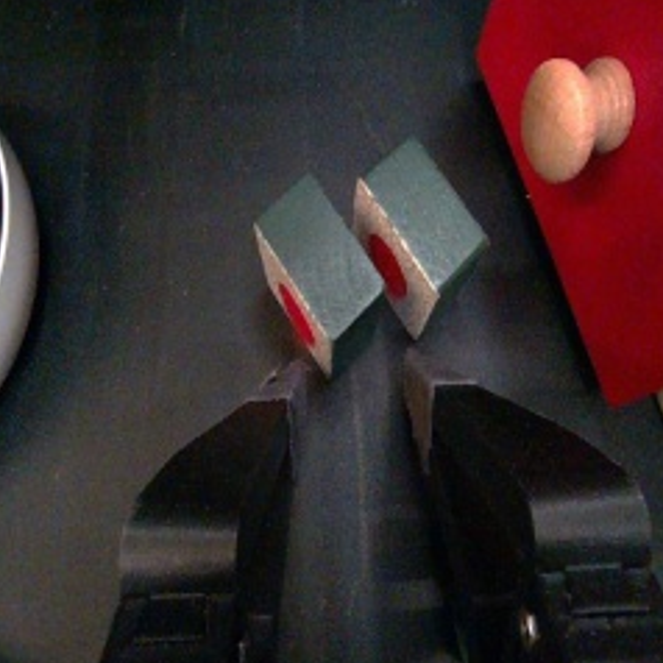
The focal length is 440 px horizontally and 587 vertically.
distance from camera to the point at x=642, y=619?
around 66 mm

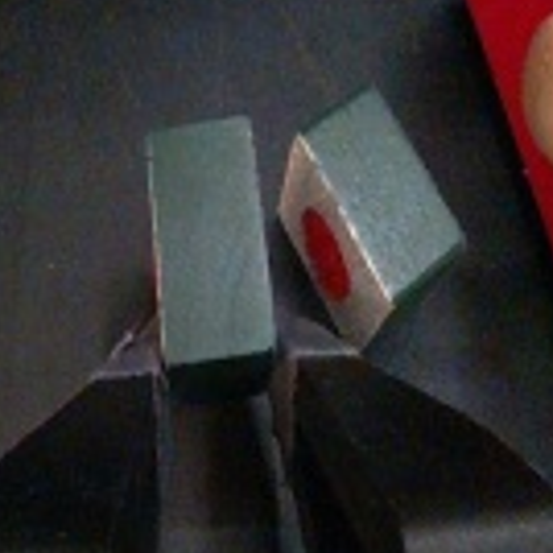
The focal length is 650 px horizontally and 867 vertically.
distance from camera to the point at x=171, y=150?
around 123 mm

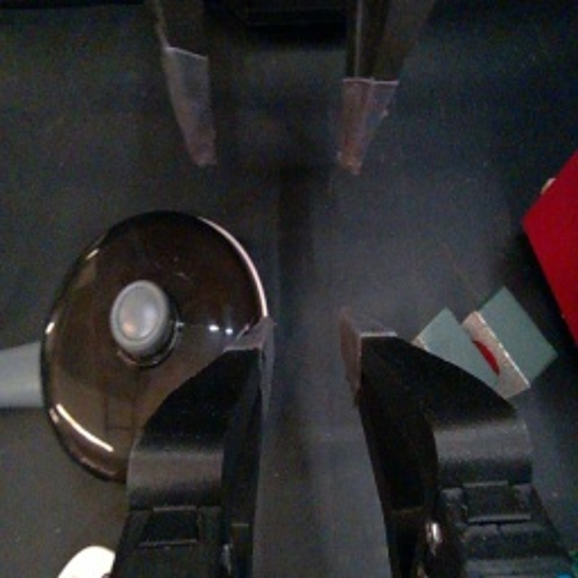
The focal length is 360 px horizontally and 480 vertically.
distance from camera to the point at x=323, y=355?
around 212 mm

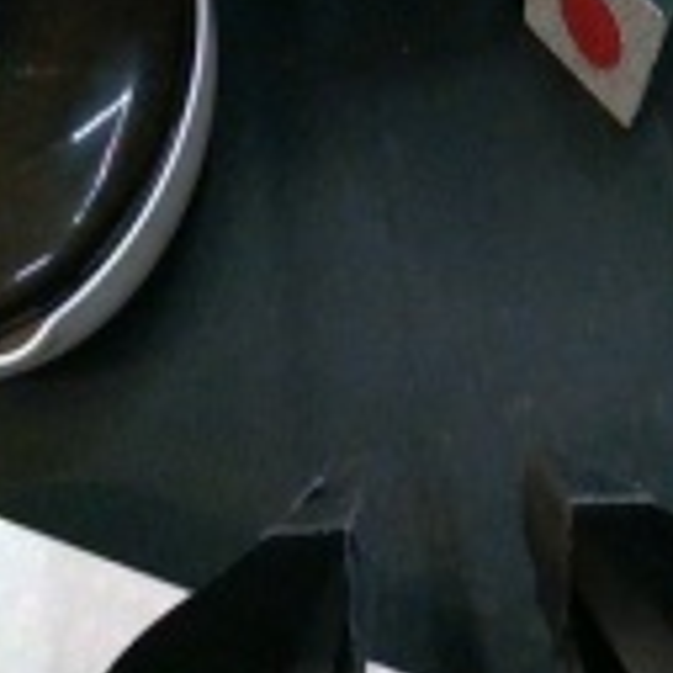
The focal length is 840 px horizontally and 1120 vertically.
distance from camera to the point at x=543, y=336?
around 195 mm

